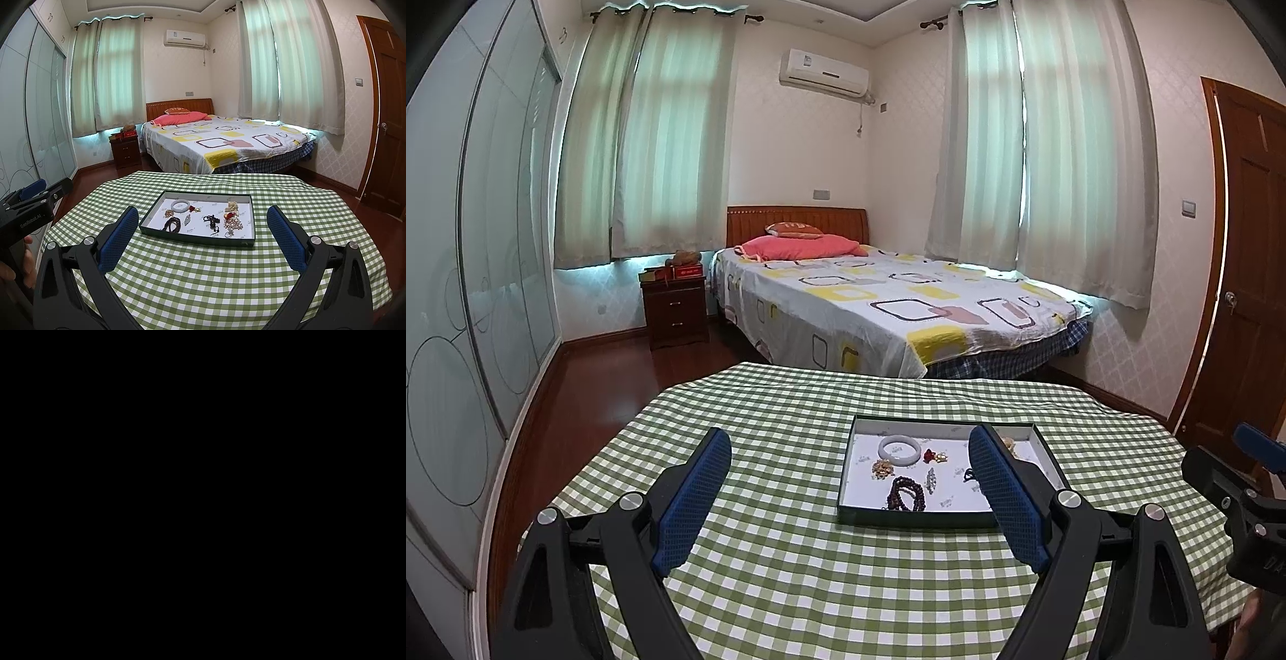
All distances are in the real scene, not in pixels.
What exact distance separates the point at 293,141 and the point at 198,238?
4.464ft

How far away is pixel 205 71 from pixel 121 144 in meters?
2.213

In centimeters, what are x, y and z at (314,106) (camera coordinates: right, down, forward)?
(123.6, -64.2, 132.1)

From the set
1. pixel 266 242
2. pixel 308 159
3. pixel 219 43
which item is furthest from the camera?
pixel 219 43

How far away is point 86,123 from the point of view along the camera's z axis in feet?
6.497

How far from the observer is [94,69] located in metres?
1.755

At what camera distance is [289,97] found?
1566 millimetres

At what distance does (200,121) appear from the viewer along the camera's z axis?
2504mm

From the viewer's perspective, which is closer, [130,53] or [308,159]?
[308,159]

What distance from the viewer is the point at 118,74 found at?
2.051 metres

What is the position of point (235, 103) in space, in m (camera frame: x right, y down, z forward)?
(0.571, -1.066, 2.579)

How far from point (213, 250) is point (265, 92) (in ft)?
6.910

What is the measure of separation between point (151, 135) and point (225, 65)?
191.6cm

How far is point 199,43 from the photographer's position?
2493mm

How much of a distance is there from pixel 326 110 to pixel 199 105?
7.750ft

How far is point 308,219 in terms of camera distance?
1.378 feet

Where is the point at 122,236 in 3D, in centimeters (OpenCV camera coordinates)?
(-5.1, 4.7, 8.3)

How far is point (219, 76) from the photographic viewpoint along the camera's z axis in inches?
108.94

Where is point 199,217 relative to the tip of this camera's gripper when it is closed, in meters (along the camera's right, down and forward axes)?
(-0.011, 0.140, 0.372)

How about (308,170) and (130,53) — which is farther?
(130,53)

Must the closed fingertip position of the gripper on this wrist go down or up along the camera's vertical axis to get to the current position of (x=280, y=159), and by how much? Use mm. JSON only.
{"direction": "up", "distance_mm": 76}

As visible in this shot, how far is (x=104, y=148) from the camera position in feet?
7.699

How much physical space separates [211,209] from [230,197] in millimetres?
83

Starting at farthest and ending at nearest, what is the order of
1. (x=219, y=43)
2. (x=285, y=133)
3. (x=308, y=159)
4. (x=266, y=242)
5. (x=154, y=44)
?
(x=219, y=43) → (x=154, y=44) → (x=308, y=159) → (x=285, y=133) → (x=266, y=242)

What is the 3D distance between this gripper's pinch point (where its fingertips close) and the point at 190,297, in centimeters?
27.1

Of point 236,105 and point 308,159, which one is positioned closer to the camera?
point 308,159

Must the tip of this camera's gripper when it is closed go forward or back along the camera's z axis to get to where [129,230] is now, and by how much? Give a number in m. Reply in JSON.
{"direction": "back", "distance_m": 0.038}
